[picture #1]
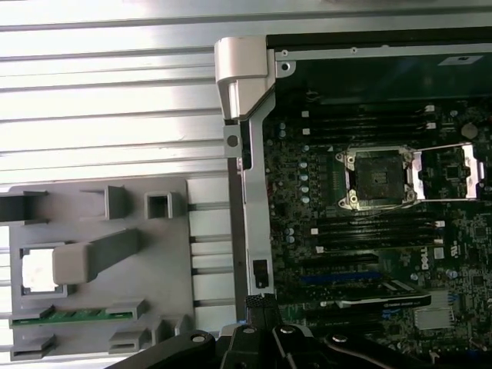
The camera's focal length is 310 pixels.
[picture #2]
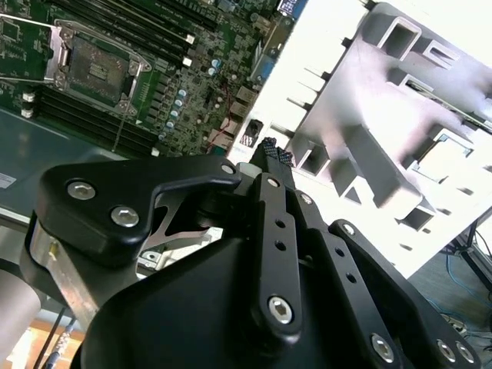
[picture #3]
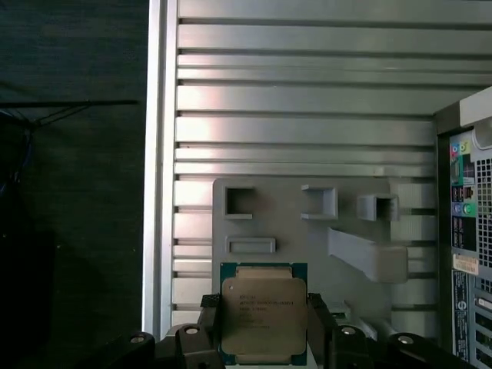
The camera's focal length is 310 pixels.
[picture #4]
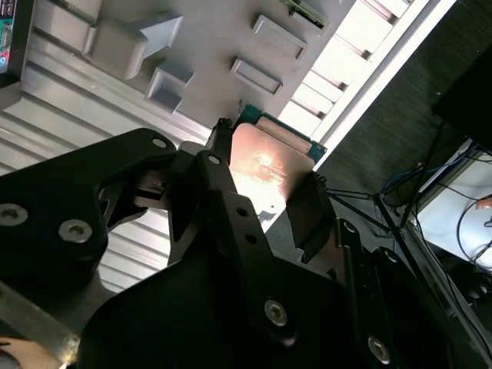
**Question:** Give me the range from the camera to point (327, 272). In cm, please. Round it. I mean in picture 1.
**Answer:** 36

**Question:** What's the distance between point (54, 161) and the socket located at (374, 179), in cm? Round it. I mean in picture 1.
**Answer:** 40

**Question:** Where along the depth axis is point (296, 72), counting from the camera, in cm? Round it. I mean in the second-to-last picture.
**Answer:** 39

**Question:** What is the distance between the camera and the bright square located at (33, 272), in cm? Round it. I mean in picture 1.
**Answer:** 35

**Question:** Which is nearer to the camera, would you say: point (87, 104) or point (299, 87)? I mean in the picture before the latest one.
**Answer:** point (299, 87)

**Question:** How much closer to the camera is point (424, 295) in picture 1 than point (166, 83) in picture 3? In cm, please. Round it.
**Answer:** 9

